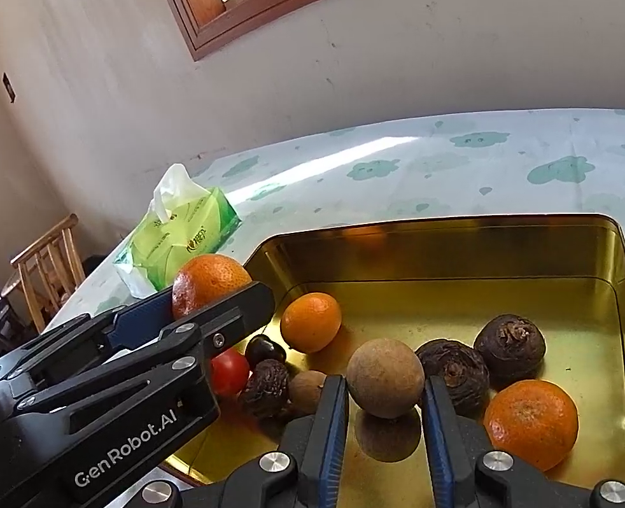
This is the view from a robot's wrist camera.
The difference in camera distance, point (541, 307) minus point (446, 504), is 13 centimetres.
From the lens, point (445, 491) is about 6 centimetres away.
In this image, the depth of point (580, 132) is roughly 33 centimetres.
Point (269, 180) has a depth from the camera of 53 centimetres.
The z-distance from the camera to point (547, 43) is 42 centimetres.
